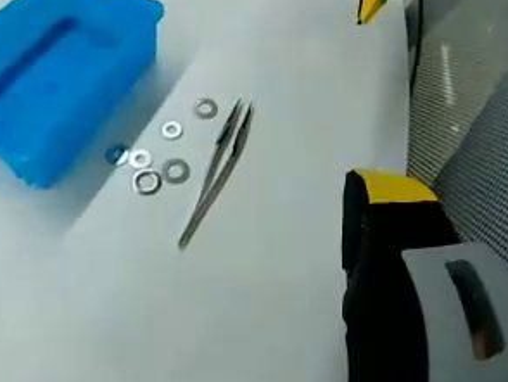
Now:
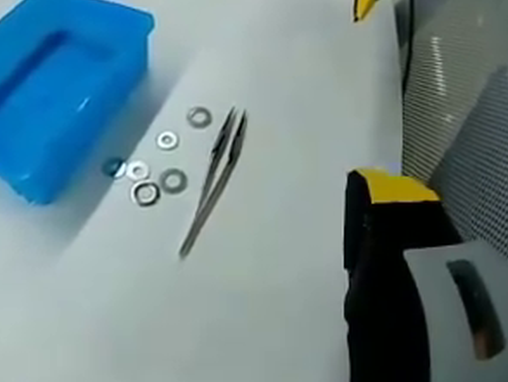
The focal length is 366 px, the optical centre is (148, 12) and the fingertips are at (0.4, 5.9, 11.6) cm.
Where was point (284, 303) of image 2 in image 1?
[284, 300]
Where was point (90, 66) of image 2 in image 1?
[97, 53]
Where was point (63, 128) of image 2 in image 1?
[67, 113]
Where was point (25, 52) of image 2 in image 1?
[32, 37]
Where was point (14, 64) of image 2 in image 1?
[21, 48]
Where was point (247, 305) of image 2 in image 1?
[247, 300]
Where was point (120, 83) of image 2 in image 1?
[126, 71]
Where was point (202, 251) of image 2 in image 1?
[202, 243]
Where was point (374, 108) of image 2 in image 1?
[378, 106]
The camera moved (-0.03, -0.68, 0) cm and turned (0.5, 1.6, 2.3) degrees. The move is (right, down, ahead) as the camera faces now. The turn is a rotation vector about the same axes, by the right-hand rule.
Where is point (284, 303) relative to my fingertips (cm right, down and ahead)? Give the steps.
In image 1: (284, 300)
Lens distortion: too large to triangulate
Depth ≈ 15.2 cm
Right of the camera ≈ 7.9 cm
Down from the camera ≈ 17.0 cm
From the fingertips = (right, down, depth) − fingertips = (7.9, 17.0, 15.2) − (0.4, 5.9, 11.6) = (7.5, 11.1, 3.6) cm
If I closed now, would that point be between the fingertips? no
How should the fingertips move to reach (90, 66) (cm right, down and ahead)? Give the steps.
In image 1: (97, 53)
Lens distortion: small
Without the rotation = (97, 53) rotated by (-0.5, -1.6, -2.3) degrees = (88, 59)
Disparity in y = 59 − 66 = -7 px, too small to triangulate
Depth ≈ 31.9 cm
Right of the camera = (x − centre x) × depth ÷ focal length = (90 − 148) × 31.9 ÷ 366 = -5.1 cm
Down from the camera = (y − centre y) × depth ÷ focal length = (66 − 12) × 31.9 ÷ 366 = 4.7 cm
From the fingertips = (right, down, depth) − fingertips = (-5.1, 4.7, 31.9) − (0.4, 5.9, 11.6) = (-5.5, -1.2, 20.3) cm
If I closed now, would that point be between the fingertips? no
